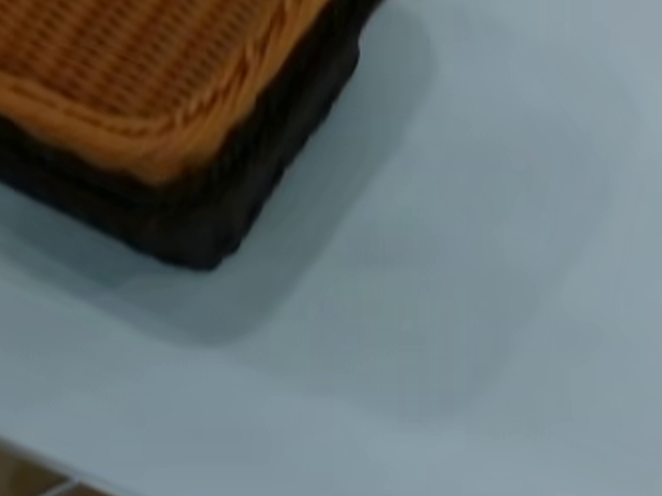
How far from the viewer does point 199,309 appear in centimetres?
52.2

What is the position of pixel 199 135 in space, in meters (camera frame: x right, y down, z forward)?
(-0.044, -0.037, 0.401)

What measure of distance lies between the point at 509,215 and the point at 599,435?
105 millimetres

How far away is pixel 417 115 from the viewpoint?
56.4 cm

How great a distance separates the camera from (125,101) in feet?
1.70

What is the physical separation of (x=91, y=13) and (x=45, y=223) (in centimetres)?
9.7

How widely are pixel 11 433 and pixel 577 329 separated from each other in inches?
9.41

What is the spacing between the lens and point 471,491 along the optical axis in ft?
1.57

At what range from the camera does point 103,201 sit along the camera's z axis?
450 millimetres

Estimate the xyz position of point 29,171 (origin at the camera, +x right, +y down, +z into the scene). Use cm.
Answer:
(-11.5, -3.0, 46.0)

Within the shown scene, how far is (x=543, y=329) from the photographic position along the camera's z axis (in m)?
0.51

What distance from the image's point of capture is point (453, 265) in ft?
1.73

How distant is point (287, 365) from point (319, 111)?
0.11m

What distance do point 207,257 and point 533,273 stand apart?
0.14m

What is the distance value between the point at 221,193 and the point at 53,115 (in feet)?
0.22

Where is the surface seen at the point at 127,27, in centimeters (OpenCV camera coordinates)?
(-9.1, -9.9, 54.3)

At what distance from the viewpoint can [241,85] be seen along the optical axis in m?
0.41

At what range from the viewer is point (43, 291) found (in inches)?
20.86
